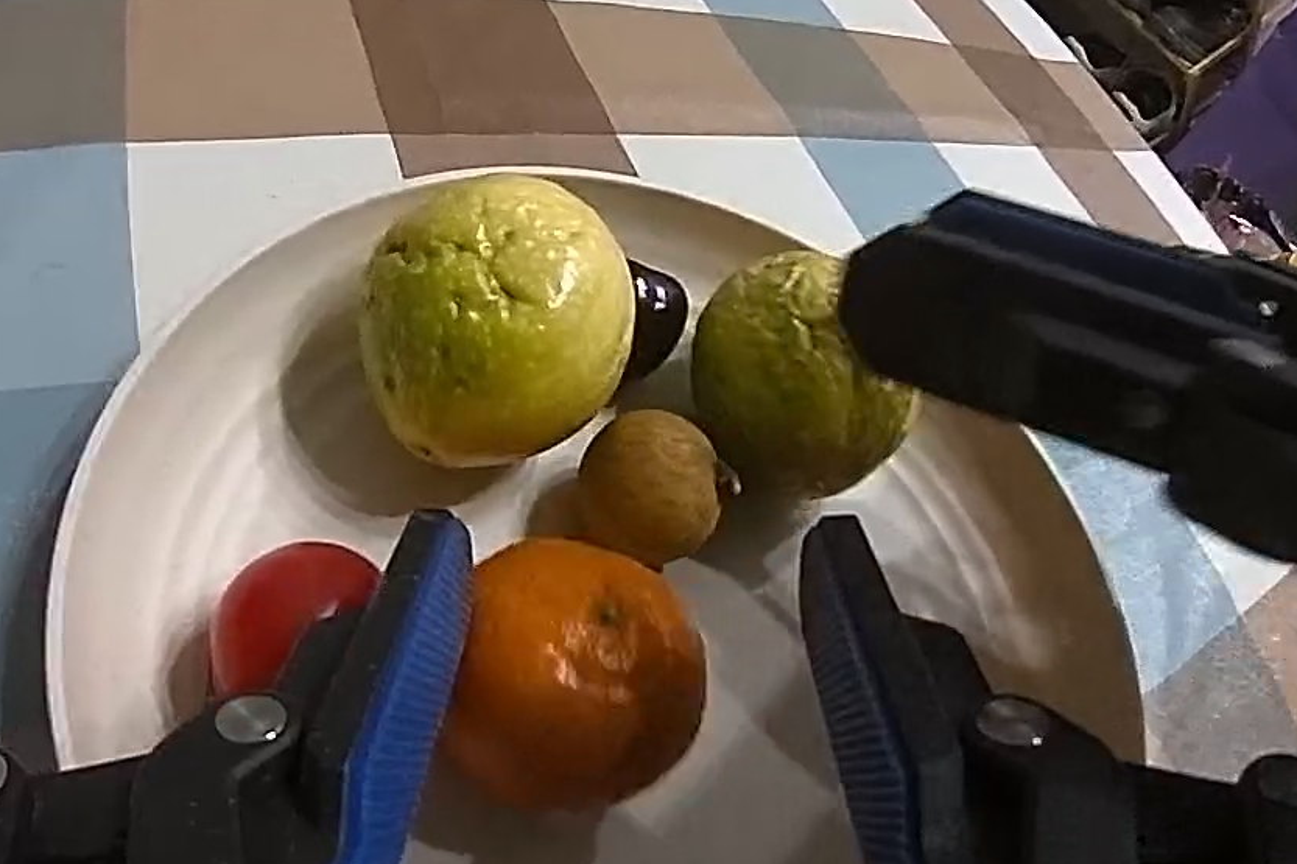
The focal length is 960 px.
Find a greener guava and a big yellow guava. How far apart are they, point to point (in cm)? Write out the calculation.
Greener guava: at (797, 374), depth ≈ 16.5 cm
Big yellow guava: at (497, 319), depth ≈ 14.2 cm
Gap in the image plane ≈ 5.0 cm
Depth gap = 16.5 - 14.2 = 2.3 cm
Straight-line distance = √(gap in the image plane² + depth gap²) = √(5.0² + 2.3²) = 5.5 cm
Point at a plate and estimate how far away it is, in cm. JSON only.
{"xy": [167, 467], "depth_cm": 13.5}
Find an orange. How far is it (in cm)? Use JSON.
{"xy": [579, 670], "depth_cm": 11.6}
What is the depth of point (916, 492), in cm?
20.1
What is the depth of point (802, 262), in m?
0.18
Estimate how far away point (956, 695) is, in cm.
8.3
